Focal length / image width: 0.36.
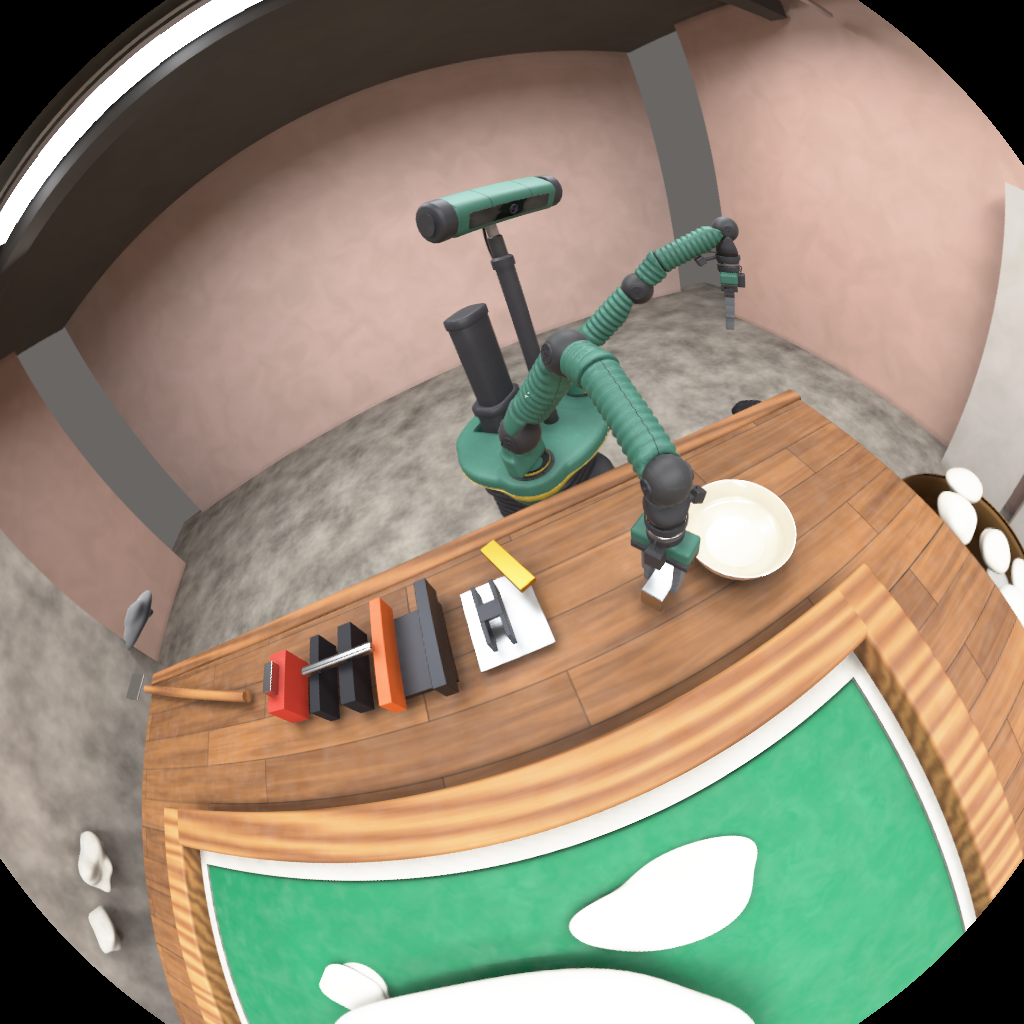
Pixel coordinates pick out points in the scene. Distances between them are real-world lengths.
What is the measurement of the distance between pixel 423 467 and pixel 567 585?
222.2 cm

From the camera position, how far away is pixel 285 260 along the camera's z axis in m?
2.594

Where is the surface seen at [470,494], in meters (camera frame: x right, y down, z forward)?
(-0.271, -0.114, 2.418)

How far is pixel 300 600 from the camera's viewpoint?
7.322ft

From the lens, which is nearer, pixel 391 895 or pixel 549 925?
pixel 549 925

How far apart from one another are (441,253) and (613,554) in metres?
3.665

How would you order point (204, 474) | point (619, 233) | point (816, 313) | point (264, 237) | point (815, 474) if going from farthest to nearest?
point (204, 474)
point (619, 233)
point (264, 237)
point (816, 313)
point (815, 474)

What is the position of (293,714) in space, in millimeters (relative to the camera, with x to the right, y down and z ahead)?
(-506, 469, 671)

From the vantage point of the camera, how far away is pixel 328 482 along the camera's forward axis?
3.143m

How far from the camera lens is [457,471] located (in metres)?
2.628

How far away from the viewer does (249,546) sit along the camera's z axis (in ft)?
9.558

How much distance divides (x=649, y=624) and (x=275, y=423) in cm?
444.3

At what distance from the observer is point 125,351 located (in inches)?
89.99

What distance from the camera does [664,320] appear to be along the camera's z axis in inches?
136.02

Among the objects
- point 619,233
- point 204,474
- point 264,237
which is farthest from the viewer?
point 204,474

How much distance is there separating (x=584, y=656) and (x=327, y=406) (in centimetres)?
411.6

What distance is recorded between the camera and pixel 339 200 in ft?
7.851

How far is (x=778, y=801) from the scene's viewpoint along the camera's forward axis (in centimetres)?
33.4

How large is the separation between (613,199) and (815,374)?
285.9 centimetres

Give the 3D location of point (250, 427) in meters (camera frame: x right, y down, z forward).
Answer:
(-3.085, -0.997, 3.568)

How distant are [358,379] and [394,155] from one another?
8.122ft

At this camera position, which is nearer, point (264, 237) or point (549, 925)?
point (549, 925)
